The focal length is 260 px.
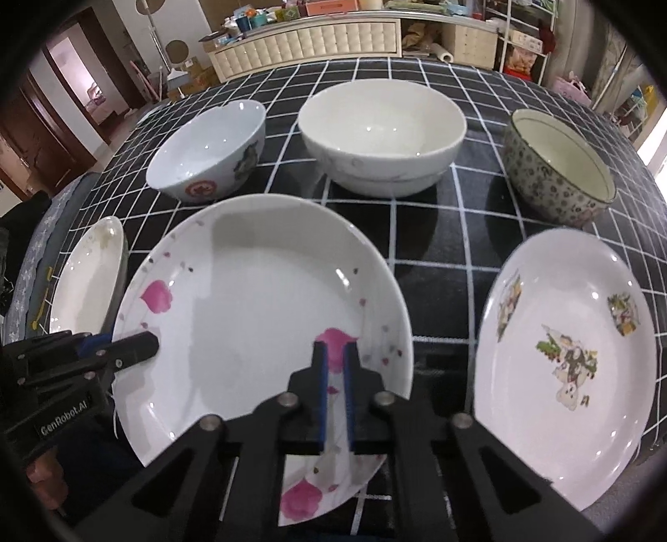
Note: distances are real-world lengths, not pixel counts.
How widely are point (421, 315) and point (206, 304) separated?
0.133m

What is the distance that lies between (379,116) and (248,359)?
19.9cm

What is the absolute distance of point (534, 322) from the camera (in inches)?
4.49

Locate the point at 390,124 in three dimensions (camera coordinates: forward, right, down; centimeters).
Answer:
(17.2, 4.6, -12.7)

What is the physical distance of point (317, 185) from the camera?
0.187m

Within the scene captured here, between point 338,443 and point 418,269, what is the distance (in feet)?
0.350

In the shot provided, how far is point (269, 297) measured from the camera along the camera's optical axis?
0.147 meters

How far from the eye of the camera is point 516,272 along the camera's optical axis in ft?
0.352

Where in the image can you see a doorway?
(85, 75)

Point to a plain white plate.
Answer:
(87,275)

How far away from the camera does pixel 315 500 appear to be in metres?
0.081

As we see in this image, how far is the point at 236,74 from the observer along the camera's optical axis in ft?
3.721

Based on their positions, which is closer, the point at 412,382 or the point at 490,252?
the point at 412,382

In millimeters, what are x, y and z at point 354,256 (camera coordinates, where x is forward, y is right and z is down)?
(126, 10, -13)

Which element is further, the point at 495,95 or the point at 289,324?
the point at 495,95

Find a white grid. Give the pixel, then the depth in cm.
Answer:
(441, 234), 15.4 cm

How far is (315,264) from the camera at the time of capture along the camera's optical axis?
0.145m

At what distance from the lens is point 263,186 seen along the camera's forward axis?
19.6 cm

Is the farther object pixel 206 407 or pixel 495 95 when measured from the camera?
pixel 495 95

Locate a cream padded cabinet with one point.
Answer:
(308, 42)

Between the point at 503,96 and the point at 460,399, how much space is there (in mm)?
381
